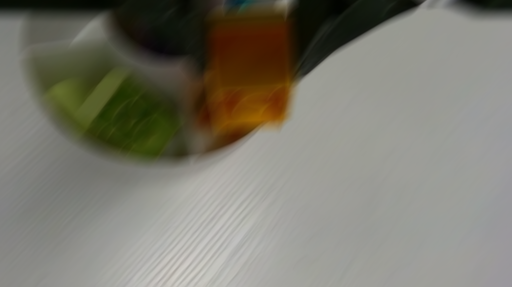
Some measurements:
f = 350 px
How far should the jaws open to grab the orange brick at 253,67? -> 0.032 m
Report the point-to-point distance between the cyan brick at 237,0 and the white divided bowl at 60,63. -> 0.121 m
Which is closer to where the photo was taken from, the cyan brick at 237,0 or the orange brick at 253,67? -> the orange brick
